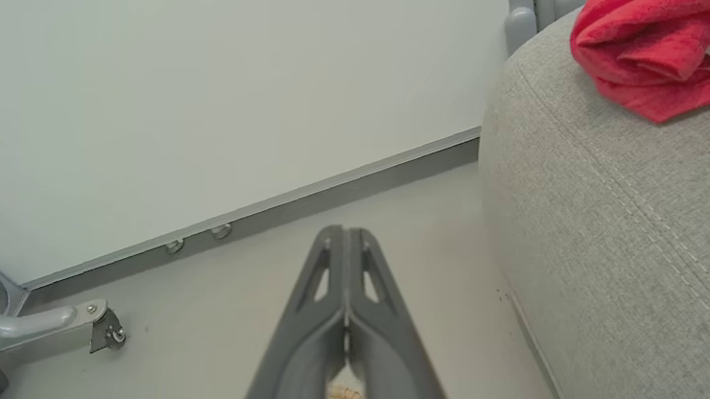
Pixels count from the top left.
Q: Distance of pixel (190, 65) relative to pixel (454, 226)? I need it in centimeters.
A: 45 centimeters
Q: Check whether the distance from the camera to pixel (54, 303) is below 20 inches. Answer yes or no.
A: No
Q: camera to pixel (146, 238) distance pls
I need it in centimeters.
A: 83 centimeters
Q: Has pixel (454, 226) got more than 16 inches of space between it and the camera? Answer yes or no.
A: Yes
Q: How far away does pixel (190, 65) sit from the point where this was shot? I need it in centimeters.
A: 65 centimeters
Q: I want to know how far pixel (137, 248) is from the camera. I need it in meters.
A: 0.85 meters
